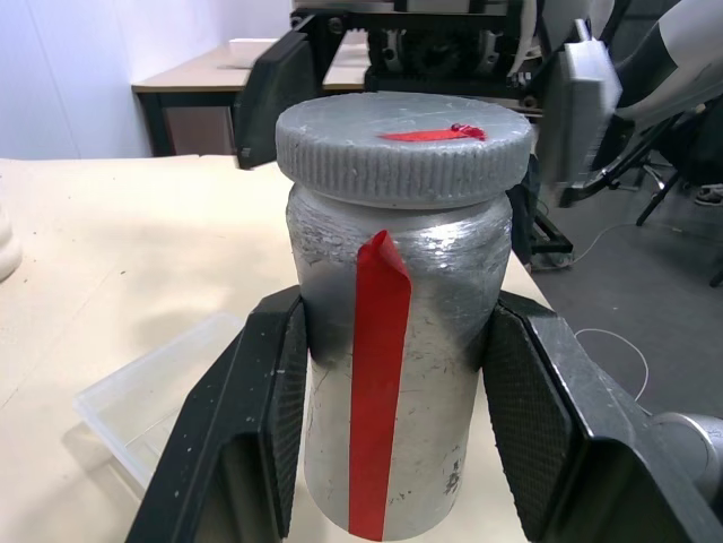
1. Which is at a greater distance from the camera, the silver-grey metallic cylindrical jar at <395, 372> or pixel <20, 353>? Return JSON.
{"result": "pixel <20, 353>"}
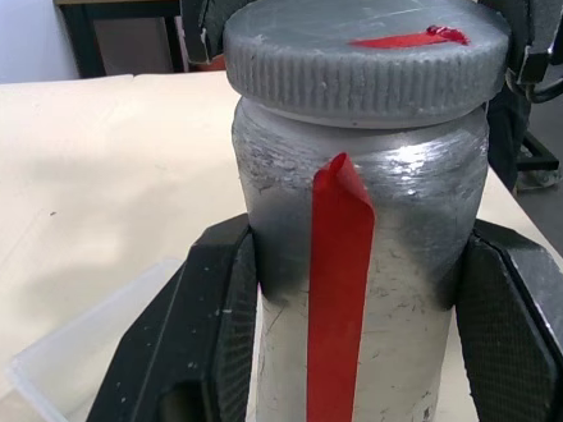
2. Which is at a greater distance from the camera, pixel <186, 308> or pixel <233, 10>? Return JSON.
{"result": "pixel <233, 10>"}
